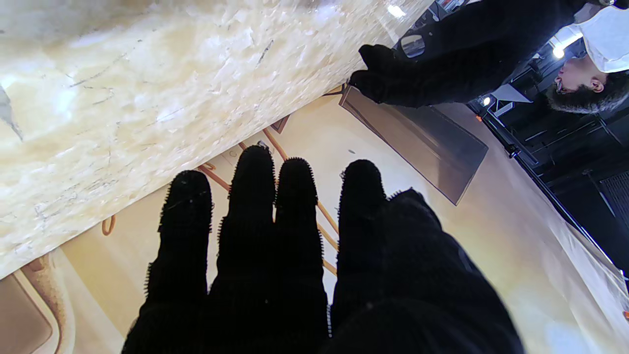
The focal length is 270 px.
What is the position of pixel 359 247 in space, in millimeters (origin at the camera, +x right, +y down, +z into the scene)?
(21, 27, 99)

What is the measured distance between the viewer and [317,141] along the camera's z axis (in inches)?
24.59

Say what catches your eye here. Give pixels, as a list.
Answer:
- person [585, 83]

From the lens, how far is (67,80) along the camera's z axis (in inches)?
6.40

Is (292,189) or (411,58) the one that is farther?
(411,58)

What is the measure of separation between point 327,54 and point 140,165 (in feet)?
1.08

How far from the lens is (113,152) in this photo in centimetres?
25.4

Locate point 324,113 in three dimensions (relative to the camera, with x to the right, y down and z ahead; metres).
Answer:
(0.056, -0.158, 0.684)

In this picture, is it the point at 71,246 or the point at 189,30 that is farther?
the point at 71,246

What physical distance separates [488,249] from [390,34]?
1.902 feet

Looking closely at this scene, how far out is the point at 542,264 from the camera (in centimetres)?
70.8

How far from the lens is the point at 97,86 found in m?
0.18

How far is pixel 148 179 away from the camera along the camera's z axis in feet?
1.17

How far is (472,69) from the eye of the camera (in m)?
0.20

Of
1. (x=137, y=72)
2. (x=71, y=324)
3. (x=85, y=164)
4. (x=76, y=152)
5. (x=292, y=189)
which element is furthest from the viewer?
(x=71, y=324)

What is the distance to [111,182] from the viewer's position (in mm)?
298

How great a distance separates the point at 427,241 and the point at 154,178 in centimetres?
38.4

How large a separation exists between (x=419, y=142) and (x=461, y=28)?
657 millimetres
